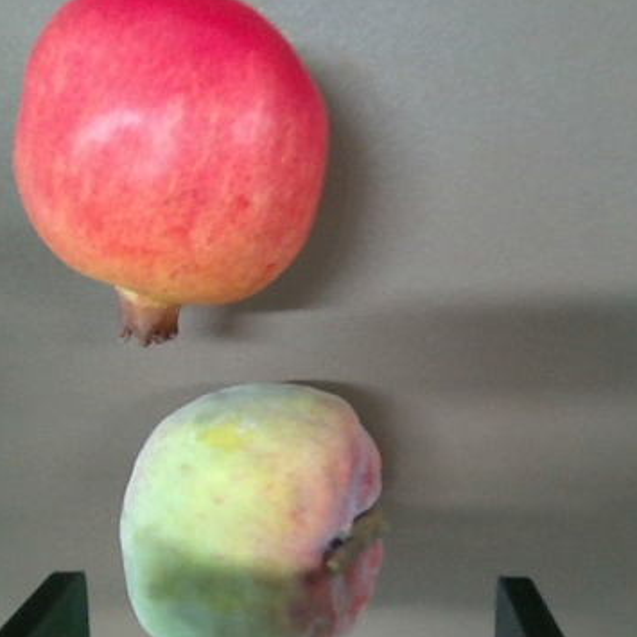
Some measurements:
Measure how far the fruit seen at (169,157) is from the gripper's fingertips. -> approximately 10.3 centimeters
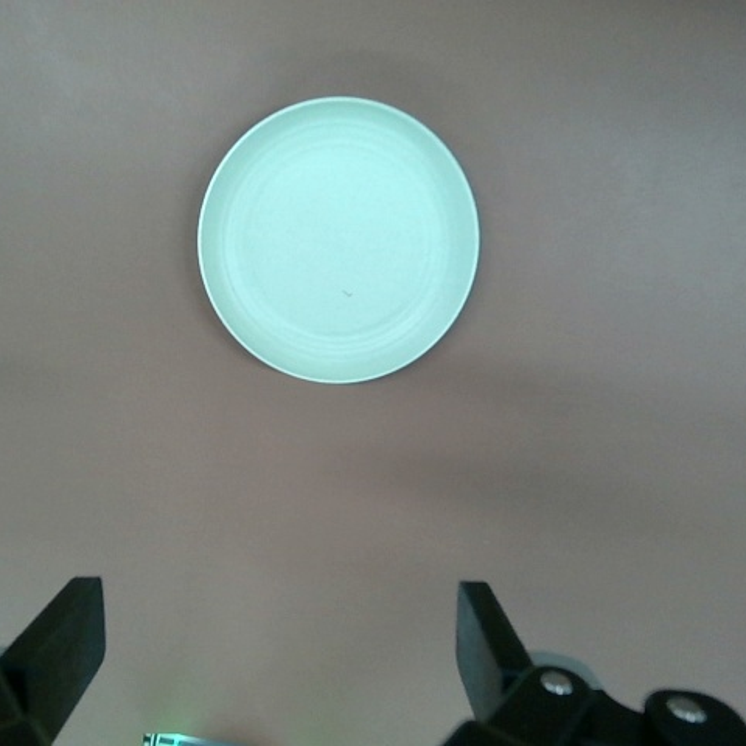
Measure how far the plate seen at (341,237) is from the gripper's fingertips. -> approximately 37.1 centimeters
